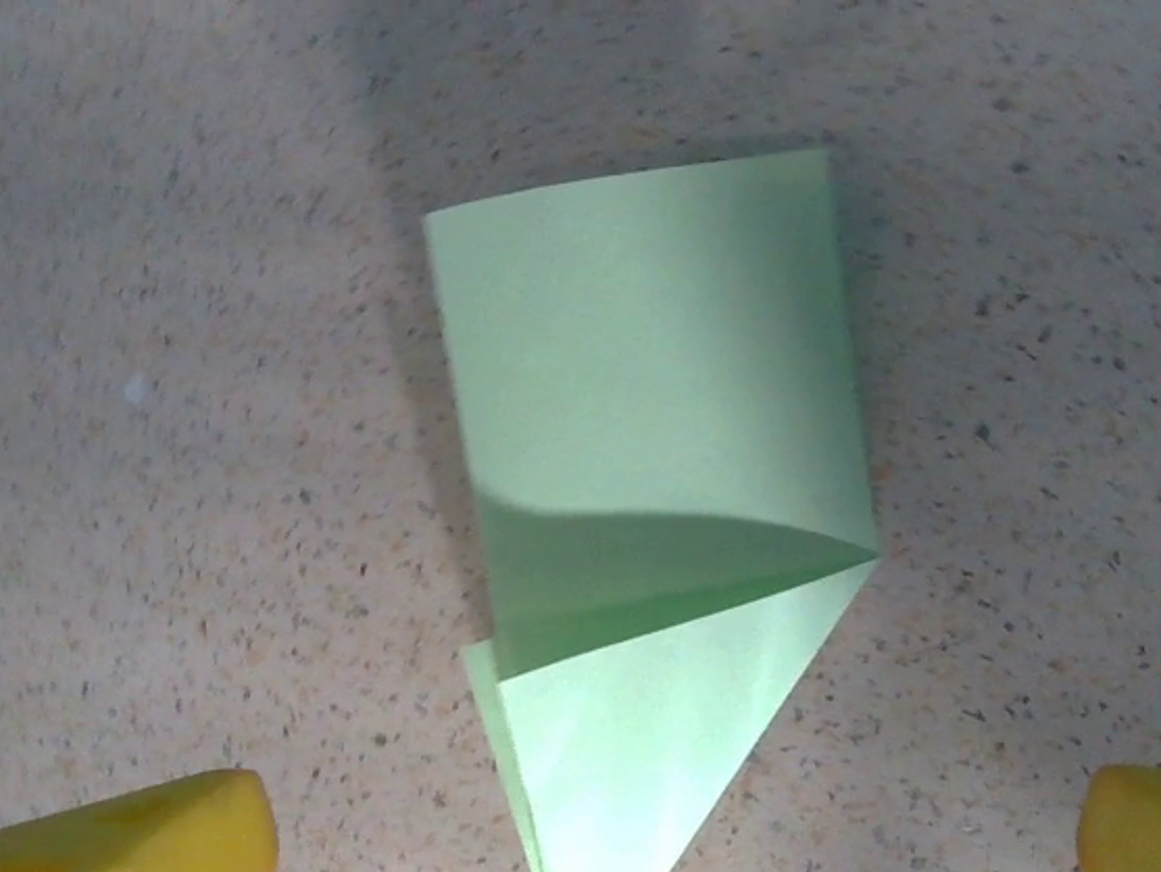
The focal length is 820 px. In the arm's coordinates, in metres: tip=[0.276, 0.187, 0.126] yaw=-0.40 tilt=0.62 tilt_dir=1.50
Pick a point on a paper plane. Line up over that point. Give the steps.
Paper plane: at (649, 626)
Going straight down, the gripper lands at: (776, 702)
Gap right in the image: about -0.026 m
Gap up in the image: about 0.020 m
Image right, in the arm's axes = (cos(yaw), sin(yaw)) = (cos(-0.40), sin(-0.40)) = (0.921, -0.389)
Image up, in the arm's axes = (-sin(yaw), cos(yaw)) = (0.389, 0.921)
Move = gap right * image right + gap up * image up = -0.026 * (0.921, -0.389) + 0.020 * (0.389, 0.921) = (-0.016, 0.029) m
New position = tip + move = (0.276, 0.187) + (-0.016, 0.029) = (0.260, 0.216) m
Length of the move = sqrt((-0.016)^2 + 0.029^2) = 0.033 m
Already lined up (within 0.02 m)? 0.033 >= 0.02, so no
